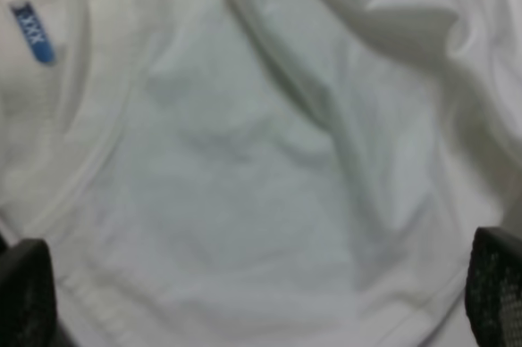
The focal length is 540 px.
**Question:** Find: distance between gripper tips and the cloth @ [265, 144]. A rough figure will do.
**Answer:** Something like 0.15 meters.

